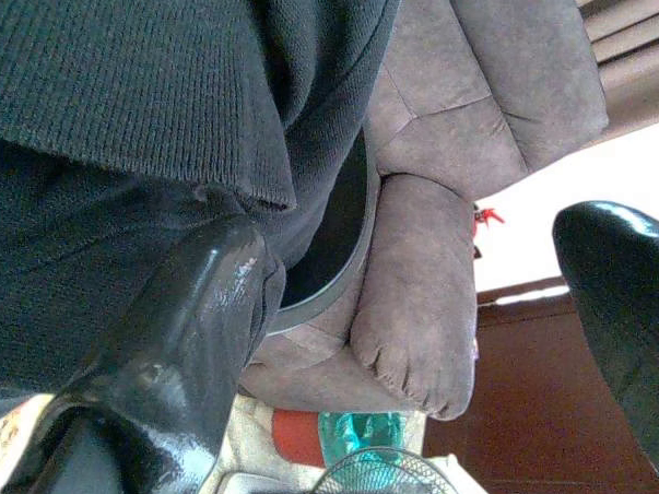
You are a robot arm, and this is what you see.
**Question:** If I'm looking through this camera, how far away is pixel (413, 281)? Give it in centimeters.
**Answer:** ~85.1 centimeters

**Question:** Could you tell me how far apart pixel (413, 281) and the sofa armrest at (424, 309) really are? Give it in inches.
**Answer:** ~2.3 inches

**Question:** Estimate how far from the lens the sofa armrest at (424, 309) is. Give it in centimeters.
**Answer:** ~83.2 centimeters

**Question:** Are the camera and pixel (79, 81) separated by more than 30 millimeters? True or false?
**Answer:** True

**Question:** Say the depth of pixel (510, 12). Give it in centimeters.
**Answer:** ~86.0 centimeters

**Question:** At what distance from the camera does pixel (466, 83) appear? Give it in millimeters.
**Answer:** ~928 millimeters

